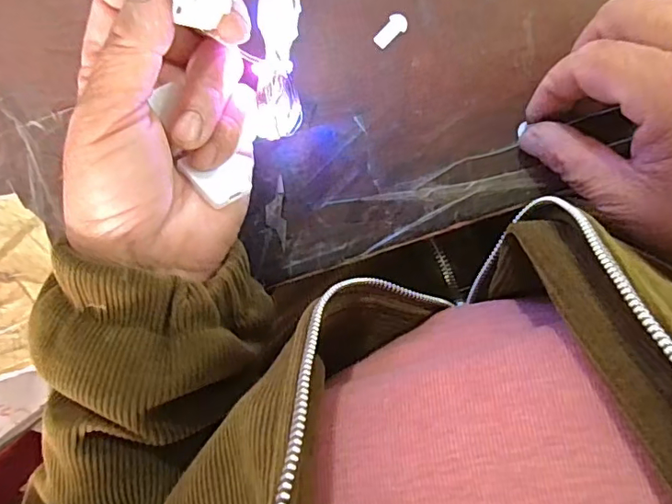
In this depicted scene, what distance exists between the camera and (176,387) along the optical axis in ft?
0.627

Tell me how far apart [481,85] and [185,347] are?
17.9cm

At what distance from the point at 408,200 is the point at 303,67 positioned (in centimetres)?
8.3

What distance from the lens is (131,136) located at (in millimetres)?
177

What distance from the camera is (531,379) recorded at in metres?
0.169

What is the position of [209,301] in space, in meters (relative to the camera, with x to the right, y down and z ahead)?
(-0.049, 0.019, 0.199)

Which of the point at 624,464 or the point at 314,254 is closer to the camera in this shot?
the point at 624,464

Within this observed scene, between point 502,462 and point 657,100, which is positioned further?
point 657,100

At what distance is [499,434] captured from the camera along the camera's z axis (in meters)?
0.159

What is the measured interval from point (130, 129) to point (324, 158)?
0.104 meters

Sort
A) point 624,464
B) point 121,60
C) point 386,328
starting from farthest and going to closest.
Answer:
point 386,328
point 121,60
point 624,464

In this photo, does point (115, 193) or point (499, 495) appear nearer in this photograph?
point (499, 495)

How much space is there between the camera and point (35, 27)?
26.3 centimetres

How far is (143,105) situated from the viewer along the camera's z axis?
18.1 centimetres

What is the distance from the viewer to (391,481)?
6.34 inches

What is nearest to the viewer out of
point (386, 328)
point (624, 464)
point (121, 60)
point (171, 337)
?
point (624, 464)

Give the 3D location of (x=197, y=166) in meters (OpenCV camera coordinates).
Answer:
(-0.056, -0.034, 0.209)

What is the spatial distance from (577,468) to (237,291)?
0.448ft

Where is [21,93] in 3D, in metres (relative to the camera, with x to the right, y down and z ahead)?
(-0.164, -0.083, 0.267)

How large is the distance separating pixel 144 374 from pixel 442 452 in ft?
0.353

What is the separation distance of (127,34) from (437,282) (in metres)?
0.202

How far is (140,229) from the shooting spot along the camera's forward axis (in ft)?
0.621

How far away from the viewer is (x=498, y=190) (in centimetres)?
25.4
